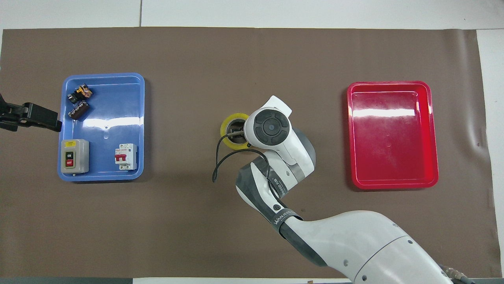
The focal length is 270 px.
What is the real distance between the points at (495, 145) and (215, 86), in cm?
90.7
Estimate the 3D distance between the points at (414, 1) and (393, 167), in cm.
56.9
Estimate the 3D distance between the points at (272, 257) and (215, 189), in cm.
26.8
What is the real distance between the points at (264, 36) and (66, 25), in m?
0.67
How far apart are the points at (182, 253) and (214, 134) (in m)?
0.38
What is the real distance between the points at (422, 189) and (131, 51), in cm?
102.6
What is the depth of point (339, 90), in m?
0.88
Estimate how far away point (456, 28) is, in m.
0.90
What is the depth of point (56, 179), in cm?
84.2
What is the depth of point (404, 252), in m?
0.36
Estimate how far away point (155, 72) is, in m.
0.88
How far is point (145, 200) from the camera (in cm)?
83.6
